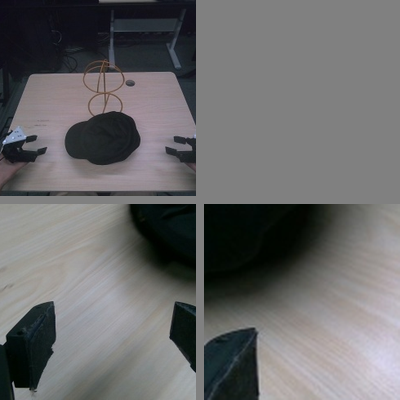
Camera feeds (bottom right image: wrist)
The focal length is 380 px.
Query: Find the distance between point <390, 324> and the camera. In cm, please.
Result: 19.6
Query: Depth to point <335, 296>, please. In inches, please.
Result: 8.8
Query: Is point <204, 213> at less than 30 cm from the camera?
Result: yes
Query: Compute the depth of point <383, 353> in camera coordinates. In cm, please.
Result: 18.6
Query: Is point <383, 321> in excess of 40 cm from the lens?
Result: no
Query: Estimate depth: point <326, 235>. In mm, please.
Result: 269
